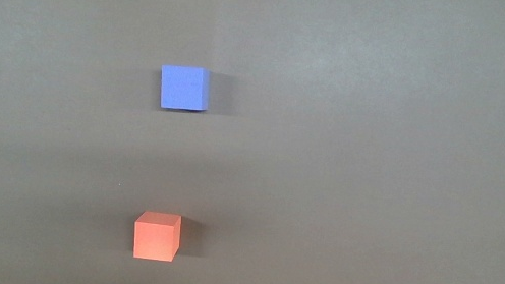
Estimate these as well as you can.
If the goal is to get the orange block near [156, 228] farther from the photo's vertical midline, should I tap its left or right side?

right

Rejecting the object shown lower in the frame, which of the blue block near [185, 84] or the orange block near [156, 228] would be chosen?

the blue block

Suppose the orange block near [156, 228] gets nudged to the right in the picture; would it end up more centred?

yes

